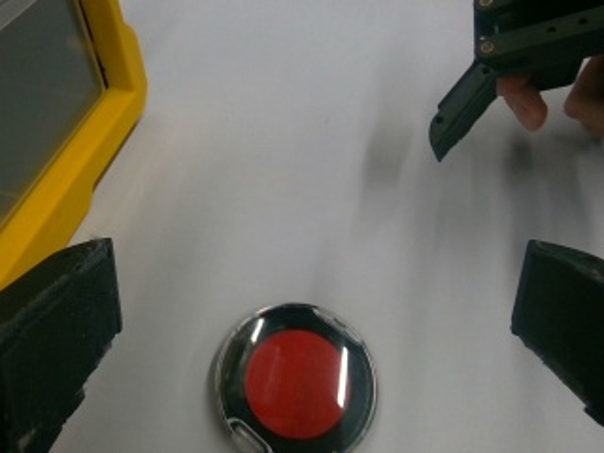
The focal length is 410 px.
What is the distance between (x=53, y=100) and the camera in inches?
6.87

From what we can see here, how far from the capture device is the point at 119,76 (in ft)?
0.689

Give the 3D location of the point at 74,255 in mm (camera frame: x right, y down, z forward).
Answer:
(-43, 6, 75)

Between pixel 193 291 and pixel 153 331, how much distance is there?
0.024 meters

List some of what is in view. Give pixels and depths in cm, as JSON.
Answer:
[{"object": "case", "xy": [295, 384], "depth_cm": 15.6}]

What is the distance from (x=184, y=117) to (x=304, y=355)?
0.522ft

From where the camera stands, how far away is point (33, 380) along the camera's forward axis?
0.191 ft

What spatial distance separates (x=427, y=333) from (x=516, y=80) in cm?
11.9

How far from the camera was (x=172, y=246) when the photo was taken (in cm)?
19.5

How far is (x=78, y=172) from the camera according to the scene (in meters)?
0.185

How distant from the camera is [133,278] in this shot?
183 millimetres

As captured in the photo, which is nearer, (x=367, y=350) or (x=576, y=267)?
(x=576, y=267)

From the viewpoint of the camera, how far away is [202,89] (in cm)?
25.9

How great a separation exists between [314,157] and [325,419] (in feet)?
0.458

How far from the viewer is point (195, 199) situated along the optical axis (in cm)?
21.2

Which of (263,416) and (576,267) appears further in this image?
(263,416)

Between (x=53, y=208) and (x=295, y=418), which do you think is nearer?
(x=295, y=418)

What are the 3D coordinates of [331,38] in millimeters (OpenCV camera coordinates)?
(21, -138, 302)
